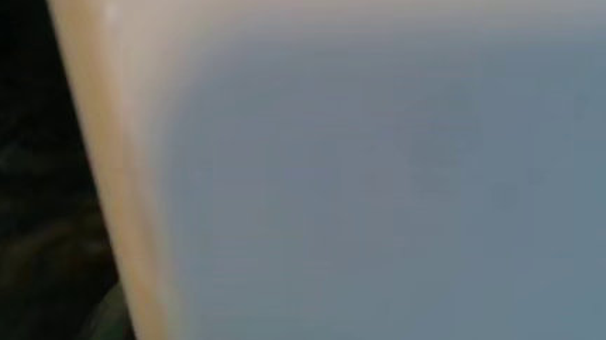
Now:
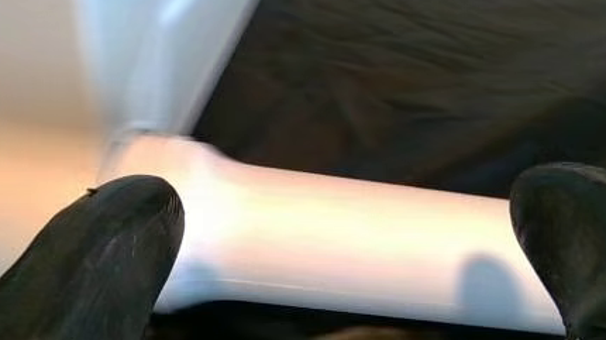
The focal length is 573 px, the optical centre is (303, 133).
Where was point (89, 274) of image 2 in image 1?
on the gripper
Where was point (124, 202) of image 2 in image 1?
on the gripper
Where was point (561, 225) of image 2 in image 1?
on the gripper
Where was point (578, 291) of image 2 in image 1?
on the gripper
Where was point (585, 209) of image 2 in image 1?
on the gripper
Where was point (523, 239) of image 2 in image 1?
on the gripper
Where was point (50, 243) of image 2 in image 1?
on the gripper
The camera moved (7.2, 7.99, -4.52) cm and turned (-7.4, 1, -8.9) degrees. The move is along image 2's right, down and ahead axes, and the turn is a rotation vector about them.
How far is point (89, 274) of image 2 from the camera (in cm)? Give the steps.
Same point in image 1: it moves with the camera, so can't triangulate
Estimated depth ≈ 6.8 cm
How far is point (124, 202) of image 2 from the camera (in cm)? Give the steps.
Same point in image 1: it moves with the camera, so can't triangulate
Estimated depth ≈ 8.3 cm
